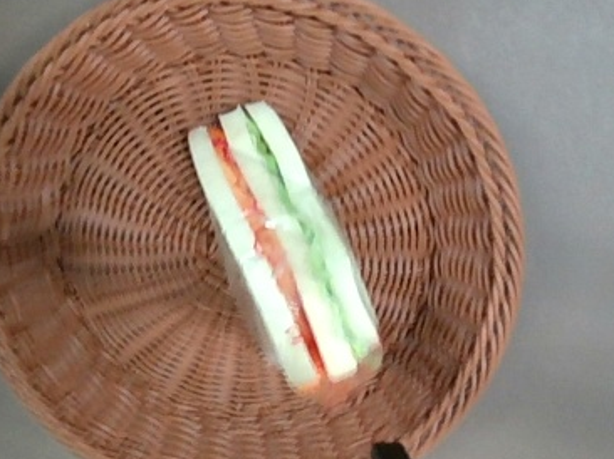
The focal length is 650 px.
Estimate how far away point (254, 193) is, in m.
0.30
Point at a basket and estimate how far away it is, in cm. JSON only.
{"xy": [116, 334], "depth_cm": 39.6}
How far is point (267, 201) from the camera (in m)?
0.30
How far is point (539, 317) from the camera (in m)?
0.39
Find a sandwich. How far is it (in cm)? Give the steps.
Pixel: (291, 258)
Edges: (237, 276), (340, 230)
Size in pixels = √((340 - 237)² + (276 - 230)²) = 113 px
Real size ≈ 5.0 cm
Distance from the camera = focal length × real size / size in pixels = 650 × 5.0 / 113 = 28.8 cm
